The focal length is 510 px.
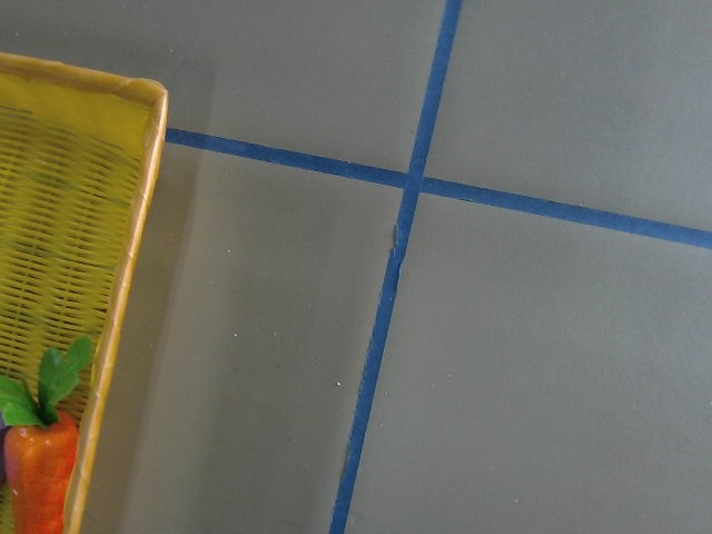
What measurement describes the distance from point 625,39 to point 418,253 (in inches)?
7.13

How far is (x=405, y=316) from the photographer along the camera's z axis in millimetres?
338

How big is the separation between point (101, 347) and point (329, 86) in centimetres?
21.3

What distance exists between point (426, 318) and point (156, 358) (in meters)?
0.189

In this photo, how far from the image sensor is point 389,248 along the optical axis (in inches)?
13.28

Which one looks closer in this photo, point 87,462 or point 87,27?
point 87,462

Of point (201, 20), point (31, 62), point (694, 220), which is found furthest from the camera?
point (201, 20)

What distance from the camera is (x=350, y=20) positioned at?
1.095 feet

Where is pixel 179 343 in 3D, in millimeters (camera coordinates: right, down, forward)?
(-123, 54, 356)

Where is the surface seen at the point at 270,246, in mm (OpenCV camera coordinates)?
(-58, -13, 346)

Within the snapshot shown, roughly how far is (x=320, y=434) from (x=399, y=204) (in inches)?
6.44

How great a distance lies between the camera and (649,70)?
31.3 cm

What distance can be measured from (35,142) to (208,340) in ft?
0.598

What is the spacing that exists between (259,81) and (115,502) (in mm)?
313

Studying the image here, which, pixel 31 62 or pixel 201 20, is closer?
pixel 31 62

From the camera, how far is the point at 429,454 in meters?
0.340

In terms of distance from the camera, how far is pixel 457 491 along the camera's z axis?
13.33 inches

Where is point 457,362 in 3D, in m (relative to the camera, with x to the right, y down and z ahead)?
(0.065, 0.063, 0.335)

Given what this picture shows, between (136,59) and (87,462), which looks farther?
(136,59)

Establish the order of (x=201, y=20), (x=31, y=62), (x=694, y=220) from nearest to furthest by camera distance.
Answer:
(x=31, y=62) → (x=694, y=220) → (x=201, y=20)

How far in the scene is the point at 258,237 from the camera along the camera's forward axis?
0.346 metres

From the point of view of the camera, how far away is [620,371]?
1.058ft

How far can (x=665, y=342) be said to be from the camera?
0.319 metres
